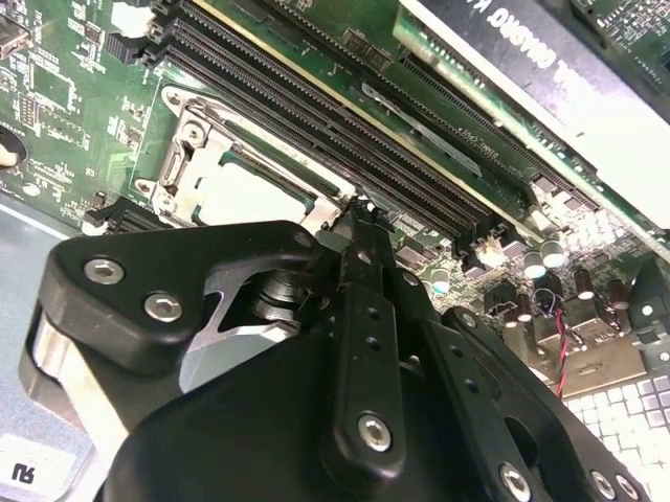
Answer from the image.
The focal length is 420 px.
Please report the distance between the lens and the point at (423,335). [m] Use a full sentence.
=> Along the camera's viewing axis, the point at (423,335) is 0.095 m out.
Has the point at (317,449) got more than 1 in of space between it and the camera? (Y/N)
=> Y
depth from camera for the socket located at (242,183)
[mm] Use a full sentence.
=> Seen from the camera, the socket located at (242,183) lies at a depth of 171 mm.
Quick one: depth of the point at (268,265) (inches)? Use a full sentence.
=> The point at (268,265) appears at a camera distance of 4.0 in.
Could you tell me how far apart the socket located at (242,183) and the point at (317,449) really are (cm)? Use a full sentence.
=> distance from the socket located at (242,183) to the point at (317,449) is roughly 12.8 cm
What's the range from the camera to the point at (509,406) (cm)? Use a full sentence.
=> The z-distance from the camera to the point at (509,406) is 9.4 cm.
